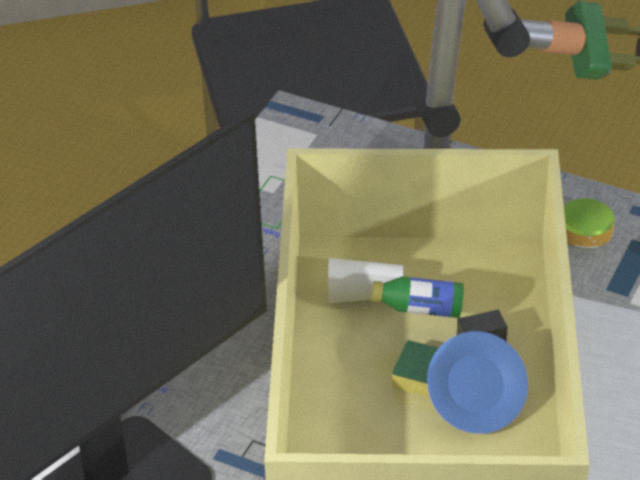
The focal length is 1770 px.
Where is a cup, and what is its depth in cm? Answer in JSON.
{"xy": [357, 278], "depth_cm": 258.4}
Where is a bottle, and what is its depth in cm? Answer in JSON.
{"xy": [420, 296], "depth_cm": 250.8}
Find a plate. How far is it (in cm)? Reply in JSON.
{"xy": [477, 382], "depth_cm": 245.2}
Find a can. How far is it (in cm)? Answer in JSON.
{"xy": [588, 223], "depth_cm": 269.4}
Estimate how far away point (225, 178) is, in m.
2.210
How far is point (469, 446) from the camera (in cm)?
242.0
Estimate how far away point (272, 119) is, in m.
2.950
